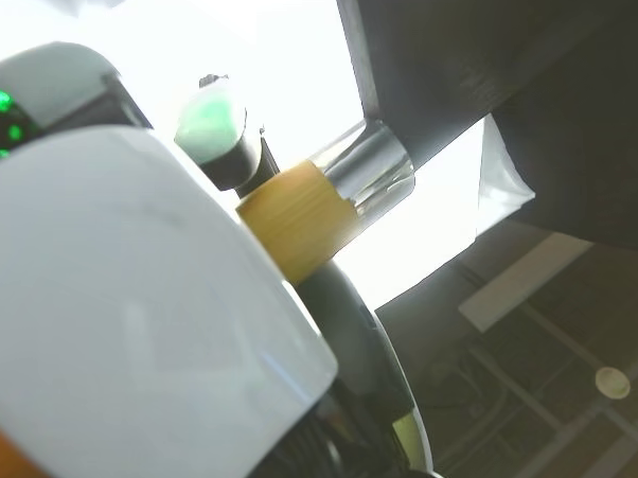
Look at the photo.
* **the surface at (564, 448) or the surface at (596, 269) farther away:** surface at (596, 269)
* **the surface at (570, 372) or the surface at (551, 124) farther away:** surface at (570, 372)
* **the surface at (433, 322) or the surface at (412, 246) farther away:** surface at (433, 322)
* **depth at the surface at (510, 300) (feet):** 6.4
